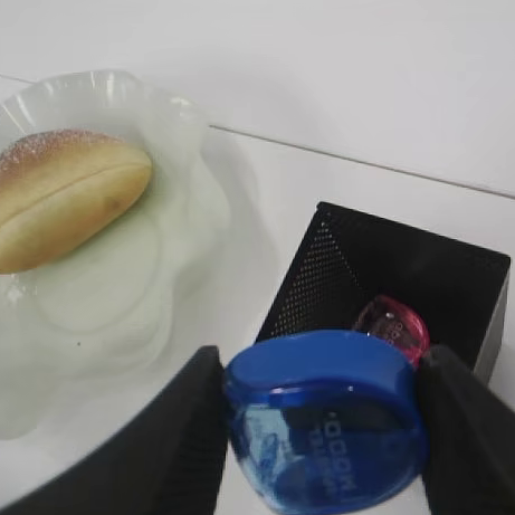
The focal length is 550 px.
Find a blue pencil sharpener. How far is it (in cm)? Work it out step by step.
Pixel: (328, 438)
Endpoints: (232, 439), (414, 406)
Apparent size = sqrt((414 - 232)^2 + (439 - 406)^2) = 185 px
Physical size: about 3.7 cm
Distance from the camera = focal length * physical size / apparent size = 550 * 3.7 / 185 = 11.0 cm
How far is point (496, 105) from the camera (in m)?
0.327
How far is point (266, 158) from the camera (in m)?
0.356
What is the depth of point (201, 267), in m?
0.330
